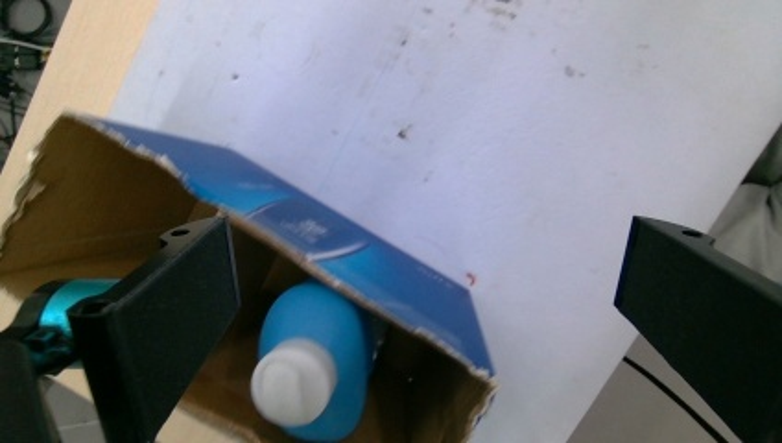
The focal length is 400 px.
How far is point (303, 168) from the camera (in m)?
0.351
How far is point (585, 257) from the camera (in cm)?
33.7
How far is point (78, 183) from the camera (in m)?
0.225
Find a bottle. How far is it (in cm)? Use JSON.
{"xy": [308, 360], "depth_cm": 16.2}
